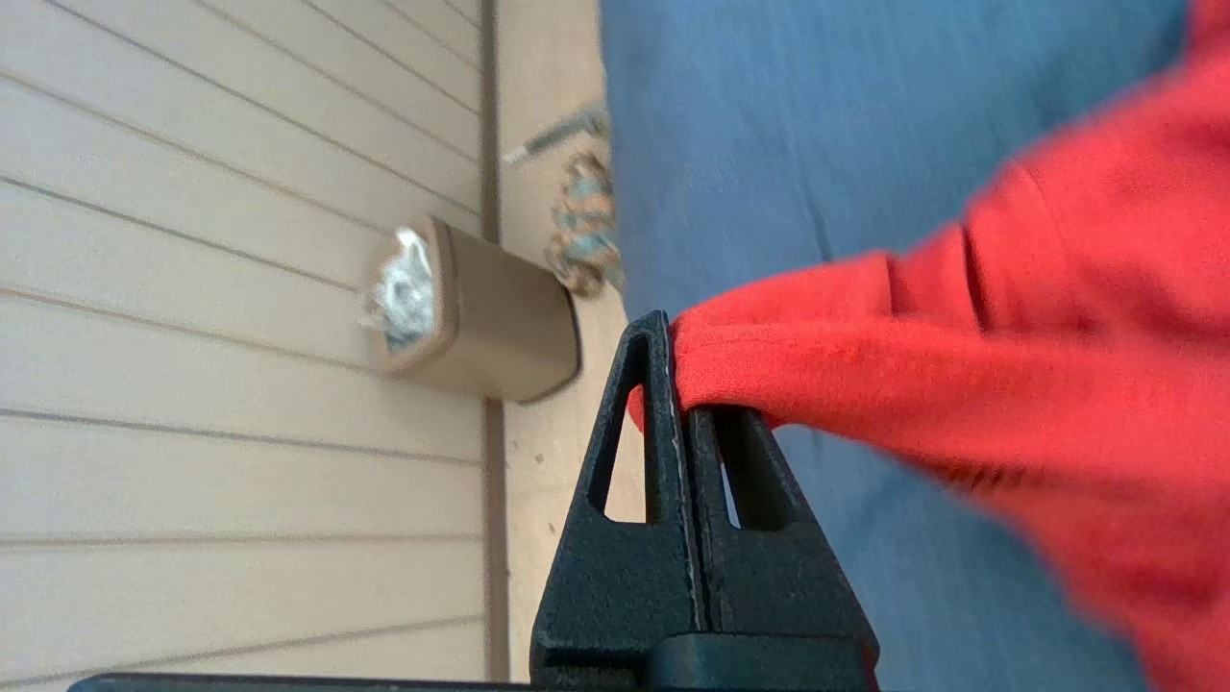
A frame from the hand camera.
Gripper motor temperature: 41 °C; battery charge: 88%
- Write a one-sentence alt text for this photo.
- A black gripper pinches a red cloth over a blue fabric surface, with a beige bin in the background.
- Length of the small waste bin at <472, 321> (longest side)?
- 0.370 metres
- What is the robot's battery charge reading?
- The battery charge reads 88%.
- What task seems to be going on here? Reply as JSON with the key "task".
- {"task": "picking up or moving a red cloth with the gripper"}
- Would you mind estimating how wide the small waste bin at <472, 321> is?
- 0.261 metres
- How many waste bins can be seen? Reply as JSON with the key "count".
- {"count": 1}
